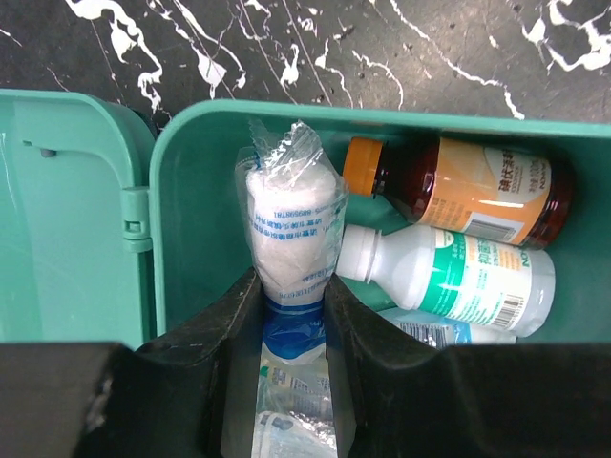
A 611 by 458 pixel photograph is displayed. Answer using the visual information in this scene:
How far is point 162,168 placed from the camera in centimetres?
10.7

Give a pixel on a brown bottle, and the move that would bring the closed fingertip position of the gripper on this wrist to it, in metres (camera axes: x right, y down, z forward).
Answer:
(458, 191), offset (0.072, -0.036, 0.014)

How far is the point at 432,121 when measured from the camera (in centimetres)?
8.7

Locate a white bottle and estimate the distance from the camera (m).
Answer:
(449, 281), 0.173 m

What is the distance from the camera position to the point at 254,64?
8.40 inches

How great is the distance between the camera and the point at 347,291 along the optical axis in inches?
4.59

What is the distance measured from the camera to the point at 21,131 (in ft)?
0.507

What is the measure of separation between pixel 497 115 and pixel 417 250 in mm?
85

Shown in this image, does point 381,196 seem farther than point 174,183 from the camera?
Yes

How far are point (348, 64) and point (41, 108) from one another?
14.6 centimetres

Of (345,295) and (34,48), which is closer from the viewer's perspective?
(345,295)

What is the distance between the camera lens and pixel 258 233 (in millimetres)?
110

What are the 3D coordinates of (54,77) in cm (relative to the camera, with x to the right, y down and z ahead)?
(-16.0, -10.1, 24.3)

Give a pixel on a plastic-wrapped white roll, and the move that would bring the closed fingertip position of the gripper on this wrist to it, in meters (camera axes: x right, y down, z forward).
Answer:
(291,215), offset (0.000, -0.023, -0.047)

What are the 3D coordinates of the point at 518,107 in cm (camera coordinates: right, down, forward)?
(11.3, -6.4, 19.0)

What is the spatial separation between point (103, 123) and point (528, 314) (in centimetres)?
19.2

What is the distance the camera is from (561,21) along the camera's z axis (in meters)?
0.177

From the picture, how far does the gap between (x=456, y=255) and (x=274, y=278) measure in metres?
0.098

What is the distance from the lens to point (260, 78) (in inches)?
8.46

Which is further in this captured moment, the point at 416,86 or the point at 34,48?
the point at 34,48
